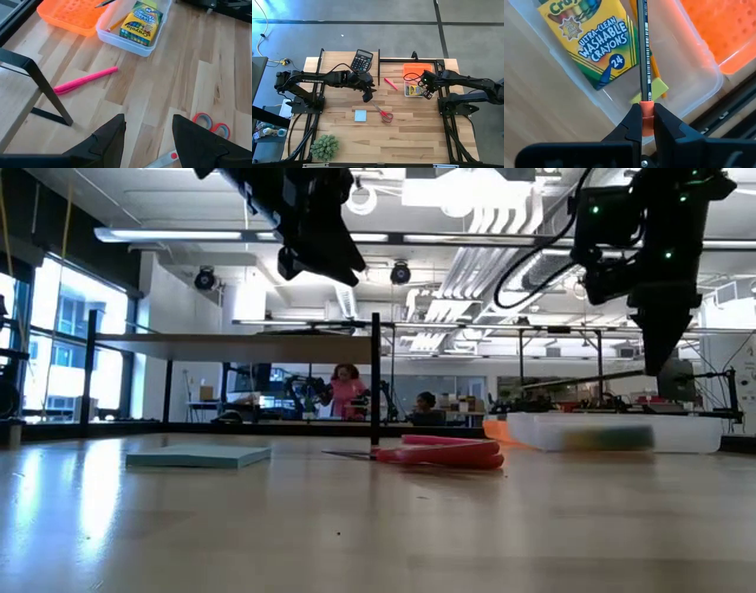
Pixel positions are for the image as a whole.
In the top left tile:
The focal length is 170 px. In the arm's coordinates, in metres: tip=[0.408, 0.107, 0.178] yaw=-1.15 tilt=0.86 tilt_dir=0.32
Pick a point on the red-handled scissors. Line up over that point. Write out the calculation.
Red-handled scissors: at (164, 161)
Going straight down, the gripper lands at: (129, 160)
Error right in the image ~ 0.060 m
Error up in the image ~ 0.000 m
Image right, in the arm's axes = (cos(yaw), sin(yaw)) = (cos(-1.15), sin(-1.15)) = (0.408, -0.913)
Image up, in the arm's axes = (-sin(yaw), cos(yaw)) = (0.913, 0.408)
Move = error right * image right + error up * image up = 0.060 * (0.408, -0.913) + 0.000 * (0.913, 0.408) = (0.024, -0.055) m
New position = tip + move = (0.408, 0.107) + (0.024, -0.055) = (0.432, 0.052) m
Distance to move = sqrt(0.024**2 + (-0.055)**2) = 0.060 m
Lined up before moving (within 0.02 m)? 0.060 >= 0.02, so no
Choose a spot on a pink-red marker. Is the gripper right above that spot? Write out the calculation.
Pink-red marker: at (85, 81)
Going straight down, the gripper lands at: (129, 160)
Error right in the image ~ -0.091 m
Error up in the image ~ 0.145 m
Image right, in the arm's axes = (cos(yaw), sin(yaw)) = (cos(-1.15), sin(-1.15)) = (0.408, -0.913)
Image up, in the arm's axes = (-sin(yaw), cos(yaw)) = (0.913, 0.408)
Move = error right * image right + error up * image up = -0.091 * (0.408, -0.913) + 0.145 * (0.913, 0.408) = (0.095, 0.142) m
New position = tip + move = (0.408, 0.107) + (0.095, 0.142) = (0.503, 0.249) m
Distance to move = sqrt(0.095**2 + 0.142**2) = 0.171 m
Lined up (within 0.02 m)? 0.171 >= 0.02, so no
